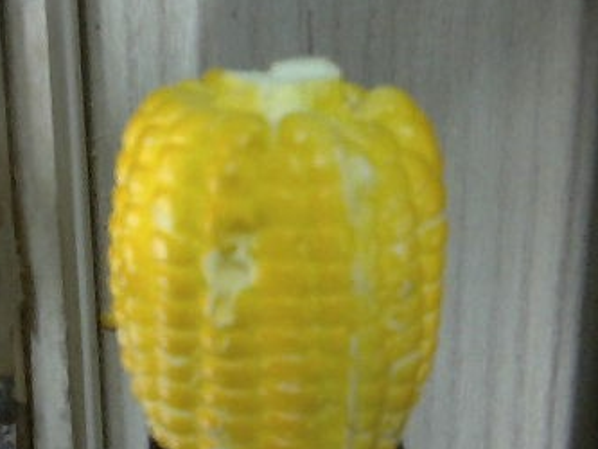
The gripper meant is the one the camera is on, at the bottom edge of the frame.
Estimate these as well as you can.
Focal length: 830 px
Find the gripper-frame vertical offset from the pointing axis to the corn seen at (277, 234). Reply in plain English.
2.0 inches up relative to the gripper axis.
